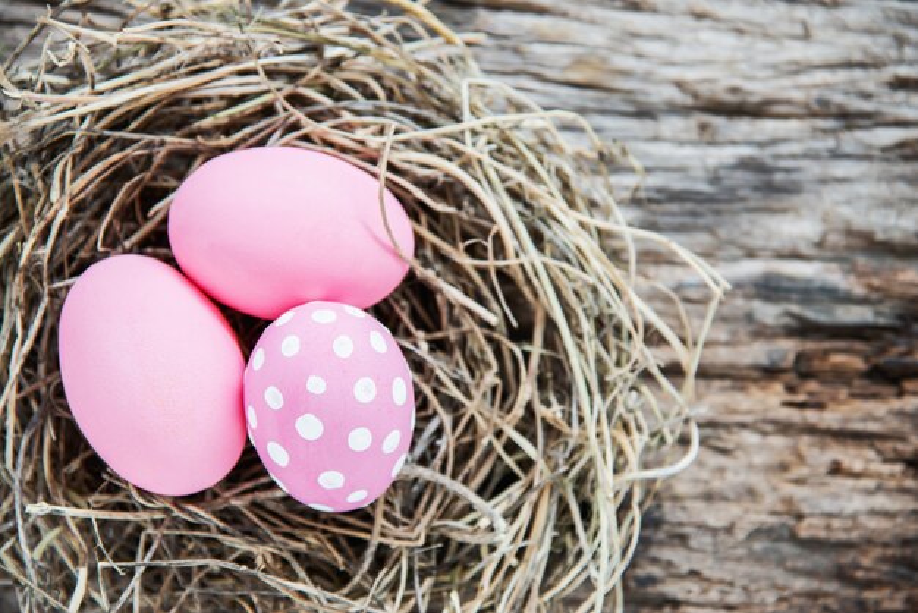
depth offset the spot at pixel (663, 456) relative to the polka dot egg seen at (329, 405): 7.7 centimetres
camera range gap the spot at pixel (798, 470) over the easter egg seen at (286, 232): 8.0 centimetres
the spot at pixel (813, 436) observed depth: 39.0 centimetres
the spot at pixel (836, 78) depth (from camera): 39.4 centimetres
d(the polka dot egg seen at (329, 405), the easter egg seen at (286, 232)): 4.2 centimetres
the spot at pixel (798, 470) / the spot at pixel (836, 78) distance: 11.6 centimetres
